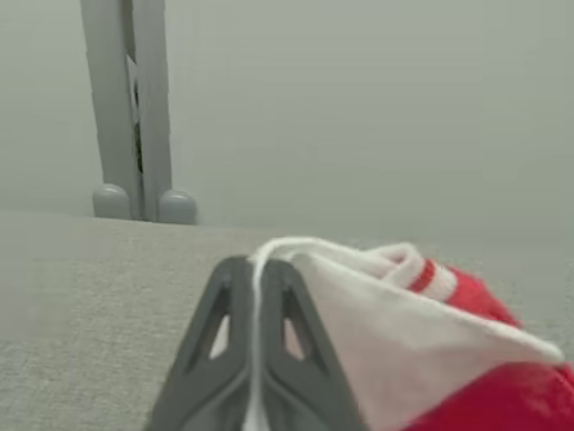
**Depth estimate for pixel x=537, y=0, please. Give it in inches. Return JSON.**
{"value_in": 22.6}

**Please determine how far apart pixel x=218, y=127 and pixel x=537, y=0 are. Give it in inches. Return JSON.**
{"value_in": 12.2}

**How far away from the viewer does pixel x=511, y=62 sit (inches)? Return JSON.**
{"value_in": 23.6}

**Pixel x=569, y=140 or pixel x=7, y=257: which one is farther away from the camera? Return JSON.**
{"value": "pixel x=569, y=140"}

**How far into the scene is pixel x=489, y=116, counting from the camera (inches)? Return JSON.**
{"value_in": 24.6}

